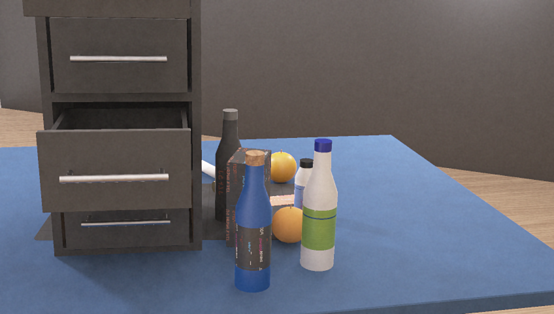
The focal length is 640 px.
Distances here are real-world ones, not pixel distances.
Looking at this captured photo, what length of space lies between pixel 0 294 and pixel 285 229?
1.639ft

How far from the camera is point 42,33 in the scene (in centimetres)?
103.8

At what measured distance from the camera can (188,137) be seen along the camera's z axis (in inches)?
37.06

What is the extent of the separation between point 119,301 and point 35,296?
0.14 m

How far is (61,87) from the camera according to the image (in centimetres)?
105.7

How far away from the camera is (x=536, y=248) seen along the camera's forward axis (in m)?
1.25

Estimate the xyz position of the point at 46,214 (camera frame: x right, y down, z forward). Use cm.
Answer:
(-48.2, 11.9, 133.8)

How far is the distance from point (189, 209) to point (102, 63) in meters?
0.40

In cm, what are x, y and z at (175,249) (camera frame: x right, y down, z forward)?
(-18.8, 17.1, 118.9)

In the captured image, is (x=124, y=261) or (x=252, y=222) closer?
(x=252, y=222)

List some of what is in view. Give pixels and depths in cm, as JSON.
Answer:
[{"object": "bottle", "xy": [253, 229], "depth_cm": 102.1}]

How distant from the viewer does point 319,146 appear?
42.58 inches

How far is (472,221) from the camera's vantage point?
4.497 ft

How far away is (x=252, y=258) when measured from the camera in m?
1.04

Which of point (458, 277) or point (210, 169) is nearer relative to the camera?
point (458, 277)

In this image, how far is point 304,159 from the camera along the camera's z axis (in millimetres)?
1346

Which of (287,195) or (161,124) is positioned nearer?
(161,124)

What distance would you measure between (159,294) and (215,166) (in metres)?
0.34
